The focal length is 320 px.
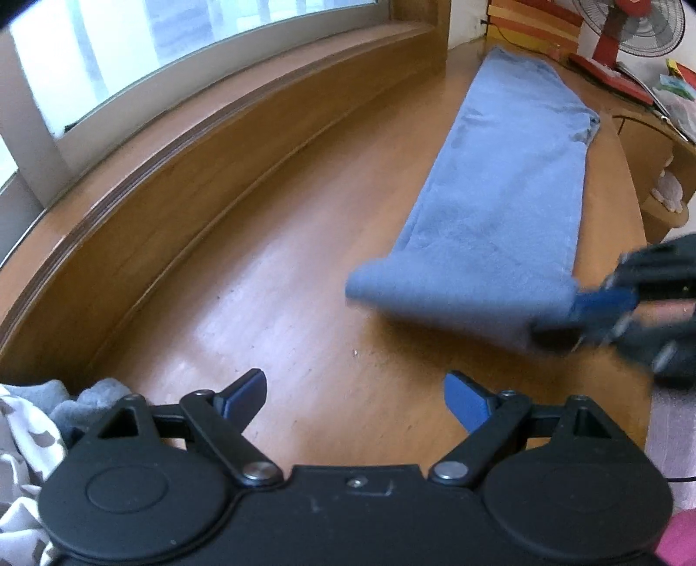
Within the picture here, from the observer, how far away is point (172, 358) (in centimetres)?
21.2

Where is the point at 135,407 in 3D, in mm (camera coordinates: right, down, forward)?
(-66, 32, 77)

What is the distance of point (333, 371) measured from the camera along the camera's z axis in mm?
204

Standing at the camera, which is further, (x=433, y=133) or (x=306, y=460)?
(x=433, y=133)

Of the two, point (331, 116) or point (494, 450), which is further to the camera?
point (331, 116)

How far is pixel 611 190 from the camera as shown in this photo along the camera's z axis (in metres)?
0.304

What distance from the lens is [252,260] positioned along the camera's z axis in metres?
0.260

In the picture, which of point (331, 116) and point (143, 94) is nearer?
point (143, 94)

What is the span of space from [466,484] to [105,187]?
29.3cm

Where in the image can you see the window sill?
(244, 130)

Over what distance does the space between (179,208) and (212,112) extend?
0.094 metres

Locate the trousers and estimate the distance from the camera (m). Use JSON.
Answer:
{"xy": [504, 217], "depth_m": 0.268}

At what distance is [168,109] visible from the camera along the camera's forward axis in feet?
0.899

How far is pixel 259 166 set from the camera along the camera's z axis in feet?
1.024

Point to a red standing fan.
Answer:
(627, 31)

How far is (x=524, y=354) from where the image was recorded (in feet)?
0.660

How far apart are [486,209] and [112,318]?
34.6 centimetres

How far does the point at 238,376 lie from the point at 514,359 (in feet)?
0.615

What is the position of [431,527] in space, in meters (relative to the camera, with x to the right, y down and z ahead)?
(0.013, 0.039, 0.044)

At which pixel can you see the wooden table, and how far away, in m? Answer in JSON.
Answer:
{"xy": [278, 278], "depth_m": 0.247}

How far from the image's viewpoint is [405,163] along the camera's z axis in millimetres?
328
